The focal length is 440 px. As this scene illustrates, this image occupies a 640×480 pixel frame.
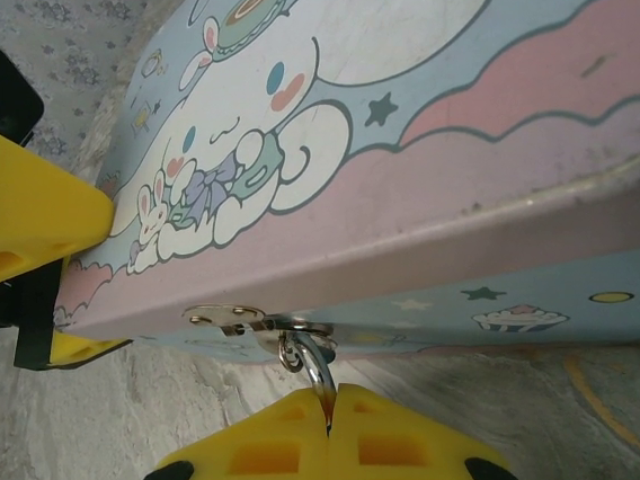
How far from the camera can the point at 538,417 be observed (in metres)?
0.103

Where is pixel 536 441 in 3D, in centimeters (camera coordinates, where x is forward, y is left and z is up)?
(10.1, -5.1, -4.7)

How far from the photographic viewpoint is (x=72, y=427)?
0.917ft

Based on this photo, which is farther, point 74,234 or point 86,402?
point 86,402

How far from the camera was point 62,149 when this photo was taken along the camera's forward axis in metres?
0.610

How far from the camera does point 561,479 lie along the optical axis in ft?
0.312

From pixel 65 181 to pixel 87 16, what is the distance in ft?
2.064

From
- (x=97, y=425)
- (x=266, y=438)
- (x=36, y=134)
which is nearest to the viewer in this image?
(x=266, y=438)

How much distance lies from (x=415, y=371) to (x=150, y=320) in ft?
0.247

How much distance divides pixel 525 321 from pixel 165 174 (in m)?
0.093

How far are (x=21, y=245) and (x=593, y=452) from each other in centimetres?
14.7

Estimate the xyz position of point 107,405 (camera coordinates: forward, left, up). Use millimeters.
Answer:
(257, 125, -97)

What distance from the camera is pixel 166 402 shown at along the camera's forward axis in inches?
8.44

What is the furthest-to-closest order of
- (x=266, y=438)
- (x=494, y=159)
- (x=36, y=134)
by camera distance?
(x=36, y=134) → (x=266, y=438) → (x=494, y=159)

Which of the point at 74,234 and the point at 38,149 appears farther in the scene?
the point at 38,149

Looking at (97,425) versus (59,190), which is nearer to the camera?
(59,190)

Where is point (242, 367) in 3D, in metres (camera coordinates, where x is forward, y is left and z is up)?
(0.184, 0.032, -0.054)

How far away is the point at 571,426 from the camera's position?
0.320 ft

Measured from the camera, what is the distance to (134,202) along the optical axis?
12.6 cm

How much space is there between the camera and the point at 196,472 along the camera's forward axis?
62 millimetres

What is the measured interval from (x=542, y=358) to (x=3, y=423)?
1.461ft

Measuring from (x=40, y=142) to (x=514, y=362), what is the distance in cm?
66.5

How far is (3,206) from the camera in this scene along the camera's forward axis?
0.367 feet
